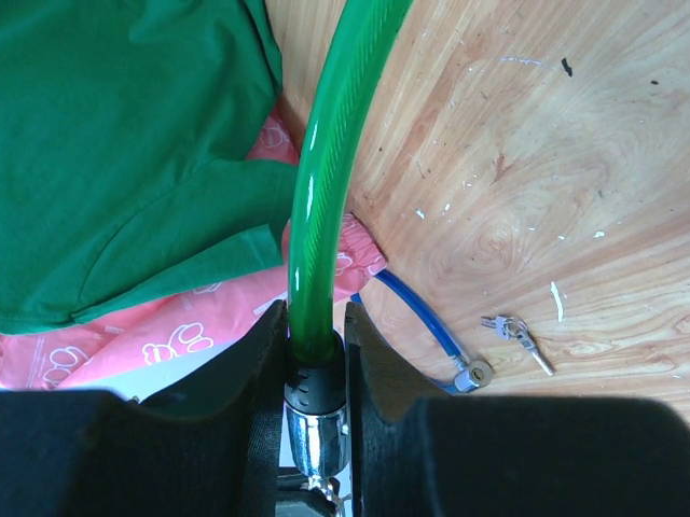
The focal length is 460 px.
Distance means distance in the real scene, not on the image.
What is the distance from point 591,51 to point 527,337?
0.714ft

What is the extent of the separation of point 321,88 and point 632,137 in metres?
0.181

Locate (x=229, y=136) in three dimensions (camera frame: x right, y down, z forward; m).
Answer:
(-0.116, -0.122, 0.461)

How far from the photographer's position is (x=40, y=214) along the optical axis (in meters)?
0.388

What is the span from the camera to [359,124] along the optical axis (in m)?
0.100

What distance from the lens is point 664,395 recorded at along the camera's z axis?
0.912ft

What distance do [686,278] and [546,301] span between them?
10.2 centimetres

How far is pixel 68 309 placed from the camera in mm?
383

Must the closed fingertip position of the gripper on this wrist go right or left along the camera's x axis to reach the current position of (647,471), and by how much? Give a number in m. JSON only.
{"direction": "right", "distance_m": 0.028}

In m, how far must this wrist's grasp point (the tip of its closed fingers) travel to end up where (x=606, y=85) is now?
0.172

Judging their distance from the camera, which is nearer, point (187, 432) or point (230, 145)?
point (187, 432)

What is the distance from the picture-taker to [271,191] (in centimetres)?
44.4

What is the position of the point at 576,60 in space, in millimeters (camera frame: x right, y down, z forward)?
(109, -93, 217)

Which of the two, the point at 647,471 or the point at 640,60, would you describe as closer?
the point at 647,471

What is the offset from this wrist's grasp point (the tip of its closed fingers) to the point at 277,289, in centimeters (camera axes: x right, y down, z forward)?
(-6.1, 1.2, 32.1)

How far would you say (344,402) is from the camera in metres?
0.126

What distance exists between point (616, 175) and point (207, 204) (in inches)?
13.01

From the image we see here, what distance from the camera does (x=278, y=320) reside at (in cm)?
12.4

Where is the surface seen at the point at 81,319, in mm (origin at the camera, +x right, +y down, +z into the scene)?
(-224, 52, 388)

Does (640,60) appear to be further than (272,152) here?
No

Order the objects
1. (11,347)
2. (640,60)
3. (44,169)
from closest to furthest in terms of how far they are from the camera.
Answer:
(640,60) → (44,169) → (11,347)

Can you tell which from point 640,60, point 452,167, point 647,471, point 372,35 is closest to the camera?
point 647,471

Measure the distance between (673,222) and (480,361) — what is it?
0.253 metres

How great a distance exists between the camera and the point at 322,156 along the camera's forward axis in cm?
10.2

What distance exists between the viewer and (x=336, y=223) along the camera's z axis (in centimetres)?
11.0

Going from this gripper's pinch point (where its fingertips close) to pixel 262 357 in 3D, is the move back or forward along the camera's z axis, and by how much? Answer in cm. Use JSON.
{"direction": "back", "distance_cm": 5.3}

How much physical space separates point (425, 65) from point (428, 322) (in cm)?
26.1
